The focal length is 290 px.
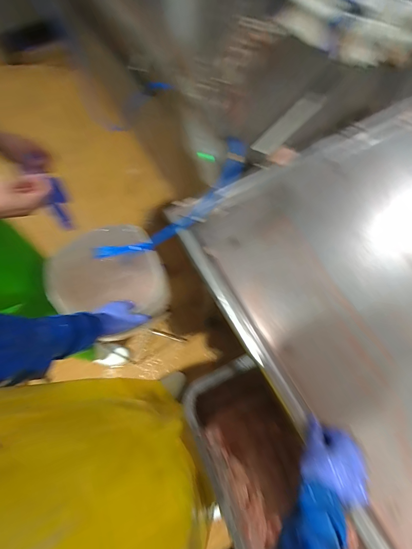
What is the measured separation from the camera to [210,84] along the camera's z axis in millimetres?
545

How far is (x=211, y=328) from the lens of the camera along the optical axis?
1.463m

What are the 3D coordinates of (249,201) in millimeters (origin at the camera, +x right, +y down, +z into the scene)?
(119, -199, 806)

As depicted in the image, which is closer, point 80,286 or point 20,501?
point 20,501

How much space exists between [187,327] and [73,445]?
1186 mm

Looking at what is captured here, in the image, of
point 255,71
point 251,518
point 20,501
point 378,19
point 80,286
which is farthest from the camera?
point 80,286

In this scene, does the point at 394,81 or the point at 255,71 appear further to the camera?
the point at 394,81

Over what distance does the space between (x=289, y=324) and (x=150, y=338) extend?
915 millimetres

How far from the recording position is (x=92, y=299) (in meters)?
0.852

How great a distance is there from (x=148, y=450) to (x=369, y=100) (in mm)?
1111

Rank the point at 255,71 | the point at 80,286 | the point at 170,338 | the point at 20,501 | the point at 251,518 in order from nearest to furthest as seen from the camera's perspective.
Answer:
the point at 20,501, the point at 255,71, the point at 251,518, the point at 80,286, the point at 170,338

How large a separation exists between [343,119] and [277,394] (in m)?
0.887

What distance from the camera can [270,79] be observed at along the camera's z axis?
701mm

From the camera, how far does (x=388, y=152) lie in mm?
959

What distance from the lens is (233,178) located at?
82.0 centimetres

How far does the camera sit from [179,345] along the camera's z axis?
1479 millimetres

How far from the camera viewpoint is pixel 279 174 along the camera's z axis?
2.833ft

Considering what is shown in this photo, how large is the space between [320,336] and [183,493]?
1.459 ft

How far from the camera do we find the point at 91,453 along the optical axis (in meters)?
0.307

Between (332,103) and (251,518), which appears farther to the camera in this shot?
(332,103)

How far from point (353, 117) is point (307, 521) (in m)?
1.074

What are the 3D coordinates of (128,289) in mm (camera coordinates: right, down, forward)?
(-222, 42, 843)

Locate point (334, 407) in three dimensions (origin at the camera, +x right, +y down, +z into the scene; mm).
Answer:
(283, 293, 647)
